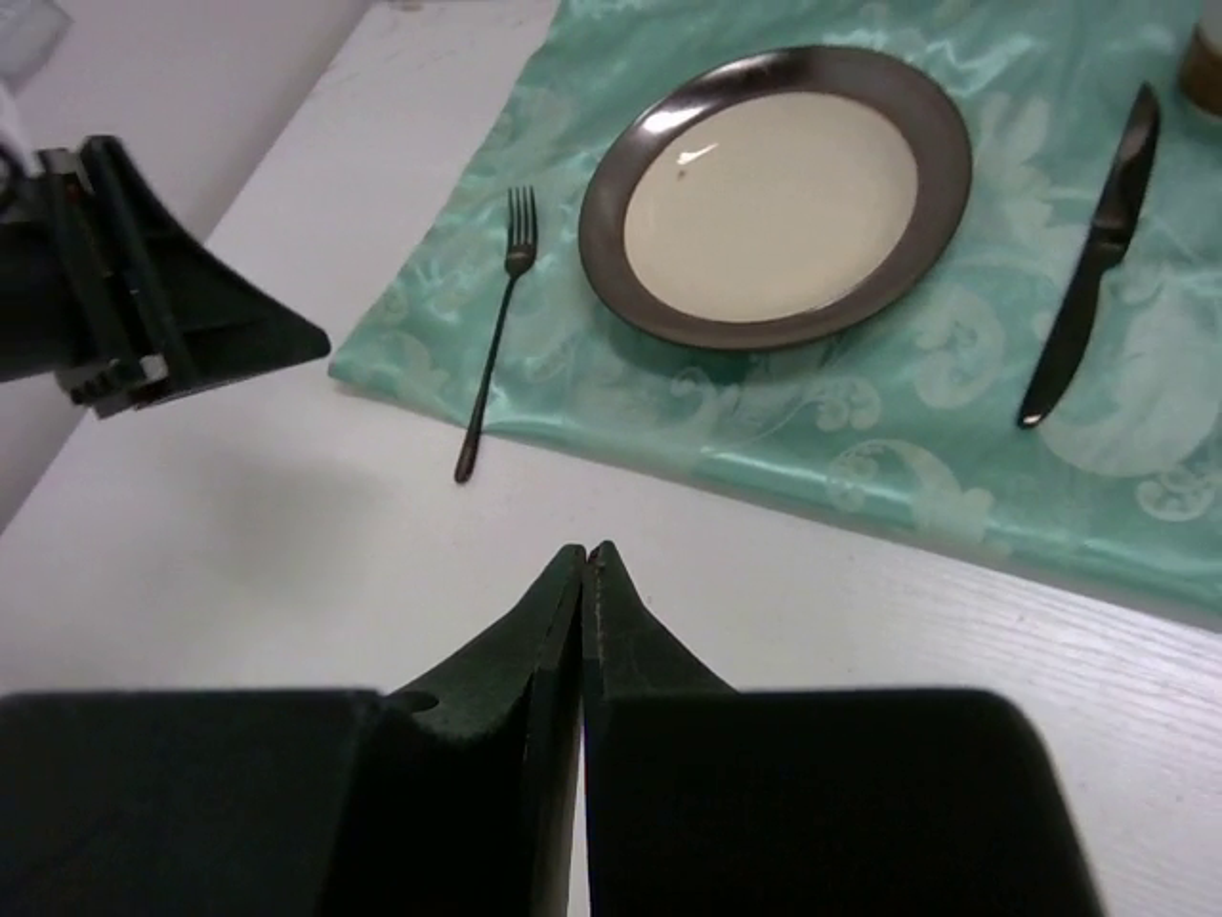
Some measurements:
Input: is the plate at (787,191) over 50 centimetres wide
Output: no
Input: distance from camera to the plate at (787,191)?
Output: 44.9 centimetres
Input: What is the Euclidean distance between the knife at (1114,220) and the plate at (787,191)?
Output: 17.0 centimetres
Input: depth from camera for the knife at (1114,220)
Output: 37.6 centimetres
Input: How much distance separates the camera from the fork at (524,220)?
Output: 51.9 centimetres
